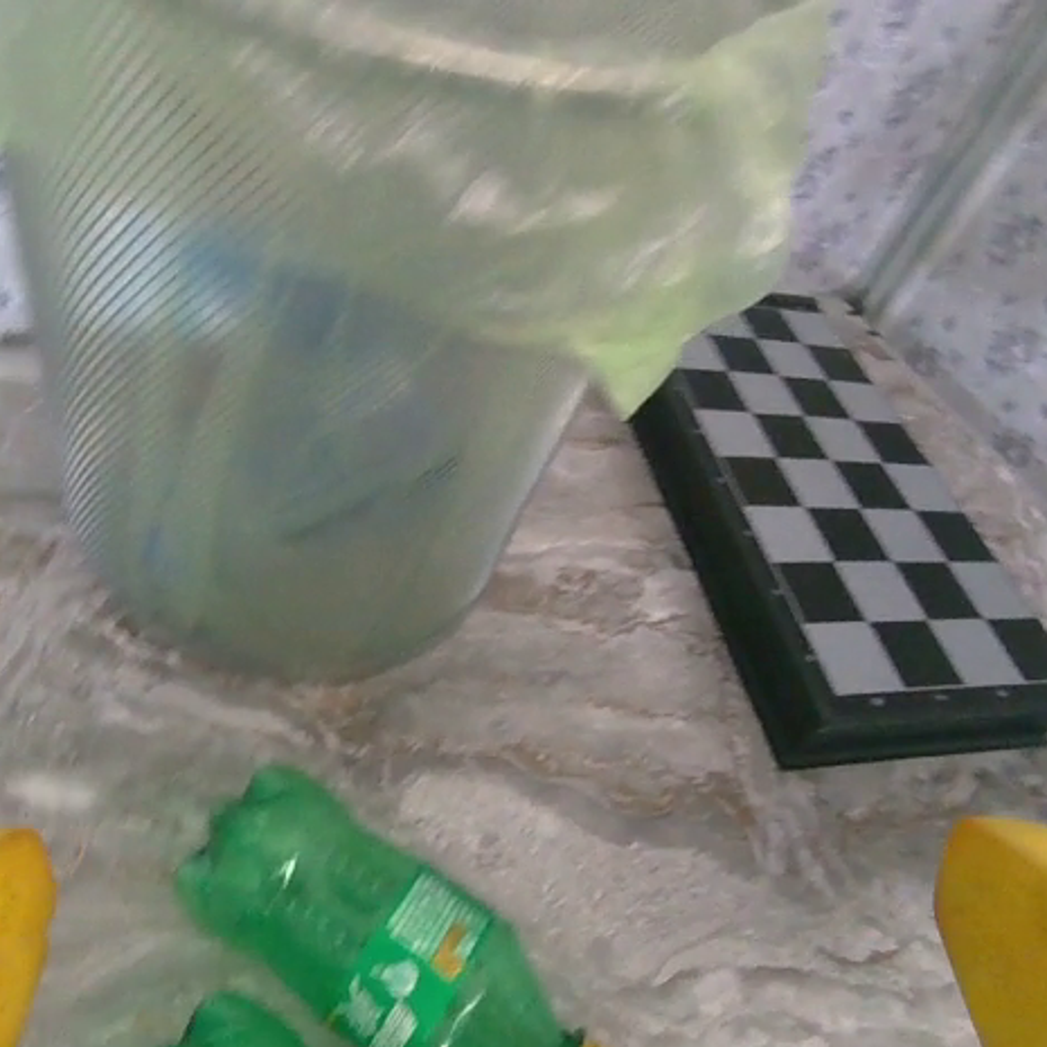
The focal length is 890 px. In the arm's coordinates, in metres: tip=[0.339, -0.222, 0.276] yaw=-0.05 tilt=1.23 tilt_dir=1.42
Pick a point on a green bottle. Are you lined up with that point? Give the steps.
Green bottle: at (379, 949)
Going straight down, the gripper lands: below the picture
Error right in the picture ≈ 0.020 m
Error up in the picture ≈ 0.060 m
Picture right, in the arm's axes = (cos(yaw), sin(yaw)) = (cos(-0.05), sin(-0.05)) = (0.999, -0.050)
Picture up, in the arm's axes = (-sin(yaw), cos(yaw)) = (0.050, 0.999)
Move = error right * picture right + error up * picture up = 0.020 * (0.999, -0.050) + 0.060 * (0.050, 0.999) = (0.023, 0.059) m
Goal = tip + move = (0.339, -0.222) + (0.023, 0.059) = (0.362, -0.163) m
Length of the move = sqrt(0.023^2 + 0.059^2) = 0.063 m
Lined up (within 0.02 m)? 0.063 >= 0.02, so no
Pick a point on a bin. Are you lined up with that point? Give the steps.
Bin: at (311, 338)
Going straight down, the gripper lands: below the picture
Error right in the picture ≈ -0.034 m
Error up in the picture ≈ 0.162 m
Picture right, in the arm's axes = (cos(yaw), sin(yaw)) = (cos(-0.05), sin(-0.05)) = (0.999, -0.050)
Picture up, in the arm's axes = (-sin(yaw), cos(yaw)) = (0.050, 0.999)
Move = error right * picture right + error up * picture up = -0.034 * (0.999, -0.050) + 0.162 * (0.050, 0.999) = (-0.026, 0.164) m
Goal = tip + move = (0.339, -0.222) + (-0.026, 0.164) = (0.313, -0.058) m
Length of the move = sqrt((-0.026)^2 + 0.164^2) = 0.166 m
Lined up (within 0.02 m)? 0.166 >= 0.02, so no
